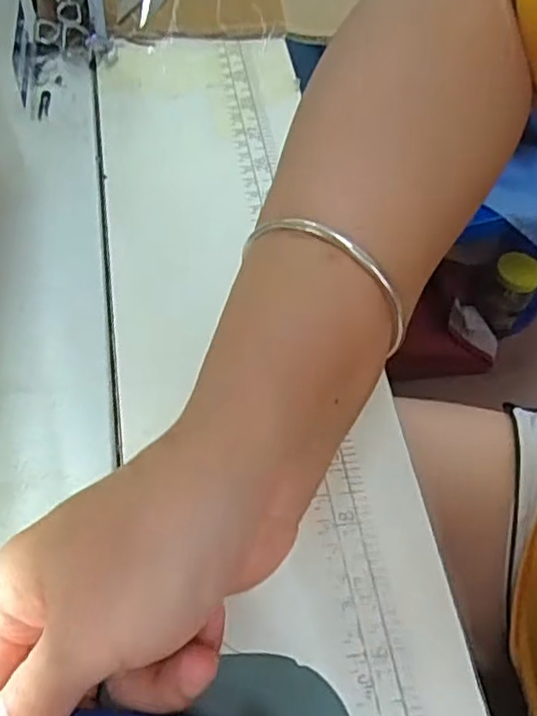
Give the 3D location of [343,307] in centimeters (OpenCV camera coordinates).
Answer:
(2.3, -1.5, 20.1)

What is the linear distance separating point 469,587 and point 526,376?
2.583ft

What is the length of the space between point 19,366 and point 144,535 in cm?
15.1

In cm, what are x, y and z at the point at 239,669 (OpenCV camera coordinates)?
(-1.0, 11.1, 23.6)

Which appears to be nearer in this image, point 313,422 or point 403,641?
point 313,422

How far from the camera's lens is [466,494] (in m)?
0.512

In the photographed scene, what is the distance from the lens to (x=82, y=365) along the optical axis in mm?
297

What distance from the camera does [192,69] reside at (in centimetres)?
40.1

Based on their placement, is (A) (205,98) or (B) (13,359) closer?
(B) (13,359)

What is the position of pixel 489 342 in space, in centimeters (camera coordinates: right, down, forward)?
(37.5, -2.7, 114.9)

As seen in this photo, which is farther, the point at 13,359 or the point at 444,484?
the point at 444,484

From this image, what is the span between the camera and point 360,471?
27.9 centimetres

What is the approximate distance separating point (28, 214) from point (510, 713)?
1.515ft

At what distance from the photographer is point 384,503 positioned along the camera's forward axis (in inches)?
10.81

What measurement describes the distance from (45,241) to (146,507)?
203mm

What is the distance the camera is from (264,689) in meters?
0.234

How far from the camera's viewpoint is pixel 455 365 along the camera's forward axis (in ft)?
3.798

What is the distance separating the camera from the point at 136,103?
1.260 ft

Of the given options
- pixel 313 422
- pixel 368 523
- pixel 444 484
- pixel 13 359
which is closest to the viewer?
pixel 313 422

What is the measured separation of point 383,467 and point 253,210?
0.154 m

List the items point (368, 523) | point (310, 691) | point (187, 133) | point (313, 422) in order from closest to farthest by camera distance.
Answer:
1. point (313, 422)
2. point (310, 691)
3. point (368, 523)
4. point (187, 133)

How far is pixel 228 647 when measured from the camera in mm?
241

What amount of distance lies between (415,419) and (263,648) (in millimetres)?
310
